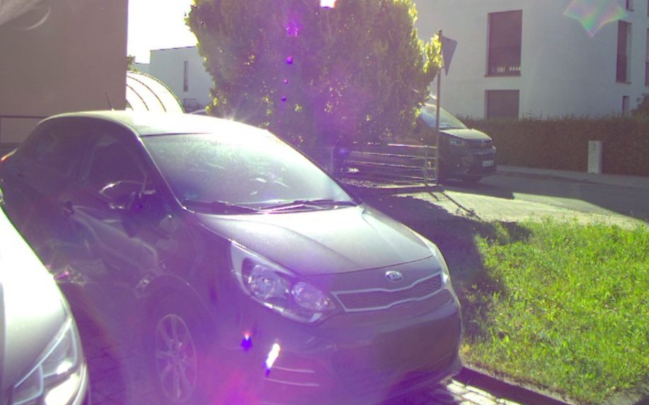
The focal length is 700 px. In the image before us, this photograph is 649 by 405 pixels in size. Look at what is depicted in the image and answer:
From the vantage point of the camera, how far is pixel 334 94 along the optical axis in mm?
12661

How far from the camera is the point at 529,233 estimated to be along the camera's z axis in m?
8.90

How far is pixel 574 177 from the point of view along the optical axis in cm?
1948

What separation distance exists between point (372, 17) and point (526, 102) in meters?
14.7

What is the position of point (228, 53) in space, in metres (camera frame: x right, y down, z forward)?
(-1.69, -2.52, 12.05)

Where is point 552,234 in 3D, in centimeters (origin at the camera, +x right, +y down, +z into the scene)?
(271, 35, 870)

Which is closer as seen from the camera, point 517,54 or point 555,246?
point 555,246

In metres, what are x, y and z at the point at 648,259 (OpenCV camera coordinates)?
(3.39, 0.56, 7.76)

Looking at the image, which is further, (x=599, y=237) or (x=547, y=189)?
(x=547, y=189)

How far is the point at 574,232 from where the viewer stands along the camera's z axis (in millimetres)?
8870

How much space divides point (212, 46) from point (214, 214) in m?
8.64

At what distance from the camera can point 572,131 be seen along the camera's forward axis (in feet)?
70.7

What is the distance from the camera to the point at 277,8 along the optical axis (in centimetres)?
1126

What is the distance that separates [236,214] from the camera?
3821mm

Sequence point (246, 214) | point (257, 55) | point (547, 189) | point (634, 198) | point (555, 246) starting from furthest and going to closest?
point (547, 189), point (634, 198), point (257, 55), point (555, 246), point (246, 214)

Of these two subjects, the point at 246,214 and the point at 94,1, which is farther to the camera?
the point at 94,1

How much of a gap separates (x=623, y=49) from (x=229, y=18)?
850 inches

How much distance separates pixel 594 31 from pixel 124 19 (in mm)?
19395

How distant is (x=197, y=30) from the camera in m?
11.7

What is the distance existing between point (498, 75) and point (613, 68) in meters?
4.57

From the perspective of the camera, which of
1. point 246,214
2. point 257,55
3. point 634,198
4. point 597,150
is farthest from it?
point 597,150

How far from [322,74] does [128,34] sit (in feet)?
11.7

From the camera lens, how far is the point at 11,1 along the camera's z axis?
11123mm
